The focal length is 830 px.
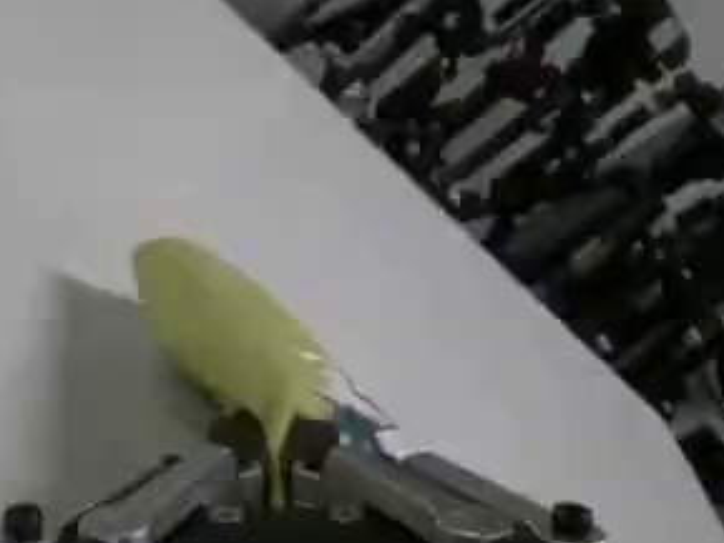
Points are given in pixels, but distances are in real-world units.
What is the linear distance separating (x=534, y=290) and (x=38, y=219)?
1.270m

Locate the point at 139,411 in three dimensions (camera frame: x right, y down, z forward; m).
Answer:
(-0.067, 0.042, 0.246)

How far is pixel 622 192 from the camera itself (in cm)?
154.2

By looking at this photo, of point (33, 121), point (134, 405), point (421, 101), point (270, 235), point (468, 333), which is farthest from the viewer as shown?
point (421, 101)

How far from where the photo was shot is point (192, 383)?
277mm

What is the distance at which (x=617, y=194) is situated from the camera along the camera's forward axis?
155.4 centimetres

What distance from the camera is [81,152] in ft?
0.990

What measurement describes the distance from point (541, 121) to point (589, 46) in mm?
134

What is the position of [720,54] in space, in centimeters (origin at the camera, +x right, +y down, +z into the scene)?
(74.2, -46.1, 186.8)

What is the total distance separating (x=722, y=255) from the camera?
166.4cm

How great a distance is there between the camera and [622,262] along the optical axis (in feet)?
5.071

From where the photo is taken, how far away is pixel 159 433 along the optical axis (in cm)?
24.8

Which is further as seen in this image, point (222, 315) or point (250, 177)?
point (250, 177)

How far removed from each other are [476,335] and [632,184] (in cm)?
104.4

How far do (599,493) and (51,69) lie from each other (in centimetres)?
44.1

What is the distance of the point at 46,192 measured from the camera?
0.269 m

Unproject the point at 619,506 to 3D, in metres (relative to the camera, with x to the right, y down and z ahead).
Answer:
(0.168, 0.156, 0.596)

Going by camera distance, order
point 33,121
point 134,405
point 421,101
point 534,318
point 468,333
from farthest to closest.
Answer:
point 421,101, point 534,318, point 468,333, point 33,121, point 134,405

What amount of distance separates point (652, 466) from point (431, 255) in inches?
11.39

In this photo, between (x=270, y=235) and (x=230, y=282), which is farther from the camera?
(x=270, y=235)

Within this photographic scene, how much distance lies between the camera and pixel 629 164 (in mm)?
1569

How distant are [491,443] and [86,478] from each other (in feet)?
0.966

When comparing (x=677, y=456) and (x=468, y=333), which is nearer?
(x=468, y=333)
